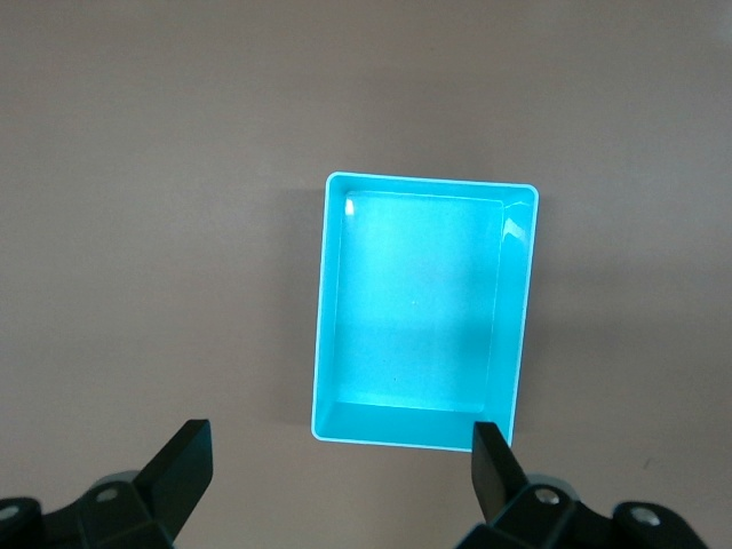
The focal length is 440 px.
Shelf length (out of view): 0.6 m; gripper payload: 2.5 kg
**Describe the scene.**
A bright blue rectangular tray sits on a plain, grey-brown surface, seen from above. Two black gripper fingers reach in from the bottom edge, and the right one overlaps the tray's lower corner.

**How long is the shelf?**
The shelf is 0.6 m long.

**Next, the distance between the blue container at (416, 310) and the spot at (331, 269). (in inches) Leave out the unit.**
5.4

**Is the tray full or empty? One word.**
Empty

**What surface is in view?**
A plain, smooth grey-brown surface

